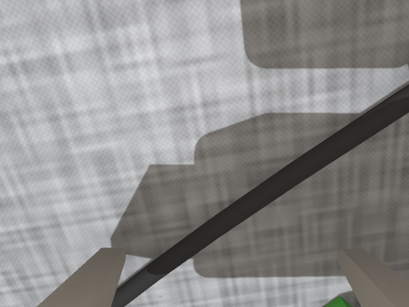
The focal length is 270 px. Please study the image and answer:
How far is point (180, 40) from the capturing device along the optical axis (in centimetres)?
7.2

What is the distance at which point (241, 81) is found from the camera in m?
0.07

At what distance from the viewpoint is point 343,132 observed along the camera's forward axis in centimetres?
7.5

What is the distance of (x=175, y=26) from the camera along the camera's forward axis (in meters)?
0.07

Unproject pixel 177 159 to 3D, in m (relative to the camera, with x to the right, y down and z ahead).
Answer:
(-0.008, 0.002, 0.082)

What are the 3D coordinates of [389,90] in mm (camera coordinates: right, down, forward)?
(53, -18, 77)

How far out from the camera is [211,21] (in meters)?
0.07

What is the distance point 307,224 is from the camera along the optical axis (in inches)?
3.52

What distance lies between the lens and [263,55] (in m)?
0.07

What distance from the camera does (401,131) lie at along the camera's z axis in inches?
3.16

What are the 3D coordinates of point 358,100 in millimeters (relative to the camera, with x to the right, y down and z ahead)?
(44, -15, 77)

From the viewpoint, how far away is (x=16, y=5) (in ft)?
0.23
